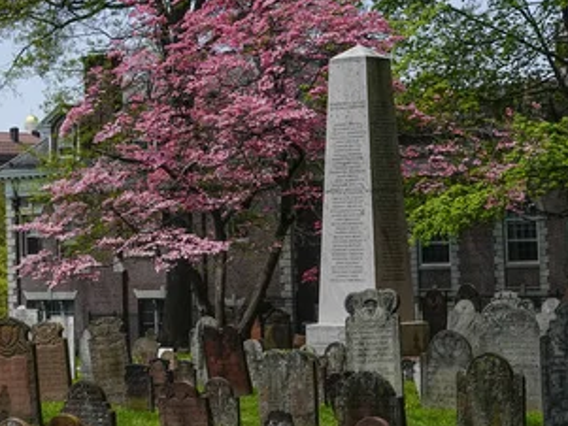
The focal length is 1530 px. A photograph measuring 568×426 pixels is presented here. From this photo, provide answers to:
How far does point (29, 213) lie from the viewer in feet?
156

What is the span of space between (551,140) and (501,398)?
1551 cm

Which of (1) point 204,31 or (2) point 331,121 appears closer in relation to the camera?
(2) point 331,121

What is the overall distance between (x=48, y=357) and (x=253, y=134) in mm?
9034

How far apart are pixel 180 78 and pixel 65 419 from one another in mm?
16817

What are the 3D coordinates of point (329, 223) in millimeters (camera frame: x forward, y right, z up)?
(19419, 571, -131)

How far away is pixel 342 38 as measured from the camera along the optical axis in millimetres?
28540

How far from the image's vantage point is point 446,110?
31253 mm

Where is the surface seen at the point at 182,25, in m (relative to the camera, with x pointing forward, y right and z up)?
(29.03, -1.93, 3.57)

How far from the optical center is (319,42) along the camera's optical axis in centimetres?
2830

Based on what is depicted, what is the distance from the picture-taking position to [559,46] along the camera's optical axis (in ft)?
107

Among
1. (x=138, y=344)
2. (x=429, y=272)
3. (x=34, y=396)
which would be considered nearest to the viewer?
(x=34, y=396)

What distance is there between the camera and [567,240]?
44730mm

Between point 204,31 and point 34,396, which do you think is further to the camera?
point 204,31

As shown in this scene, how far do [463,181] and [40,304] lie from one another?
22.2m

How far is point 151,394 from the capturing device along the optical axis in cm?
1852

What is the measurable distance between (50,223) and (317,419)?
15.1 metres

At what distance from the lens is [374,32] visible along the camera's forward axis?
29.3m

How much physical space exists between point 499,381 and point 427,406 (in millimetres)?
3945

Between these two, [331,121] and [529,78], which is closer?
[331,121]

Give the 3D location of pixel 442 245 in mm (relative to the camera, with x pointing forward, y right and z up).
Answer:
(46137, 4732, -988)

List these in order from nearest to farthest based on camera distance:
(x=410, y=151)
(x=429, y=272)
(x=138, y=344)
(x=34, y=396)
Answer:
(x=34, y=396) < (x=138, y=344) < (x=410, y=151) < (x=429, y=272)

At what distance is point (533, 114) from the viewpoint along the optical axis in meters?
32.4
